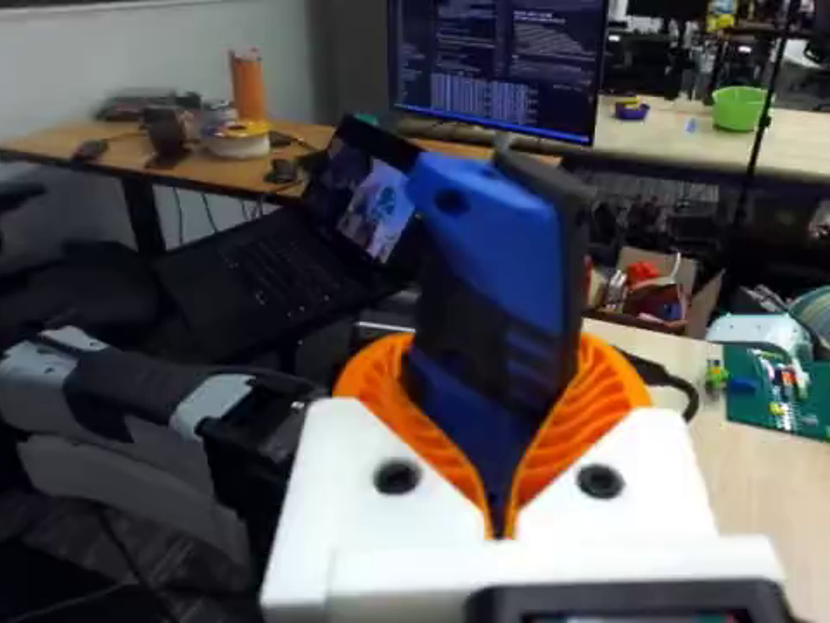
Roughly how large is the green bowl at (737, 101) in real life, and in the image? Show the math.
Physical size ≈ 18.9 cm
Opposite edges: (713, 109), (761, 109)
Size in the image = 761 − 713 = 48 px
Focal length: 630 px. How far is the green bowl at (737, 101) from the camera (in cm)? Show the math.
Depth = focal length × physical size ÷ size in the image = 630 × 18.9 ÷ 48 = 248.1 cm
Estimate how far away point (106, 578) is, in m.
1.526
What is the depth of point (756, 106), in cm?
261.2
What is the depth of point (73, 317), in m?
0.494
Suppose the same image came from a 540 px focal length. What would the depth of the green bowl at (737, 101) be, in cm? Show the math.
Depth = focal length × physical size ÷ size in the image = 540 × 18.9 ÷ 48 = 212.6 cm
